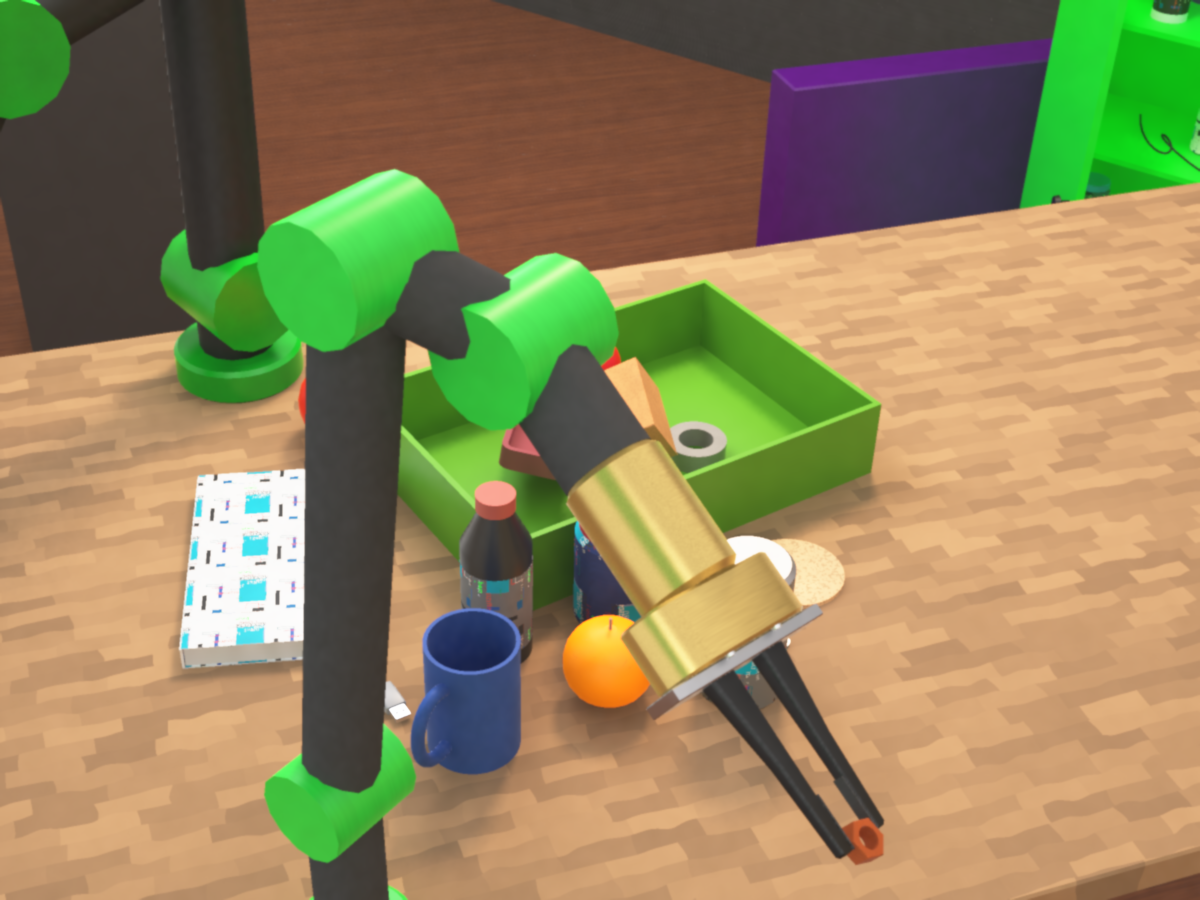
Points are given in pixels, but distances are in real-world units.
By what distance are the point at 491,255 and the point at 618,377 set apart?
2.337 meters

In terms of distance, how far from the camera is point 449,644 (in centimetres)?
115.1

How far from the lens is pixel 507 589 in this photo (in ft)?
3.894

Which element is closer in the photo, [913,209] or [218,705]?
[218,705]

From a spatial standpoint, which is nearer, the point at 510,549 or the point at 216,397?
the point at 510,549

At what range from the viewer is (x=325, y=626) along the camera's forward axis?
0.807 meters

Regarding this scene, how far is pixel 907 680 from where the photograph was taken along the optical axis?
1.234 metres

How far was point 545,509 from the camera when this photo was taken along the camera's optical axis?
1.393 meters

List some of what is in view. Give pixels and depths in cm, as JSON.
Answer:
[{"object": "mug", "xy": [473, 700], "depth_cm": 110.2}]

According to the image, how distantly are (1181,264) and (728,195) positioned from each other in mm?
2191

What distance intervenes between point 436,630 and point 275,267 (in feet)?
1.637

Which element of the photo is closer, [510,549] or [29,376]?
[510,549]

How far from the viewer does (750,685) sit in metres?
1.181

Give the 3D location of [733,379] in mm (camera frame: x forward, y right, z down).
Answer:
(1571, 131, -69)

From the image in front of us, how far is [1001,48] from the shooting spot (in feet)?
10.468

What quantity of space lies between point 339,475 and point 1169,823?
2.267 ft

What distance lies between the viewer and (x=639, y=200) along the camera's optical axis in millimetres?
3885

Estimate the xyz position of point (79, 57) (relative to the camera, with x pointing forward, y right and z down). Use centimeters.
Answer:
(285.8, -92.8, -70.0)
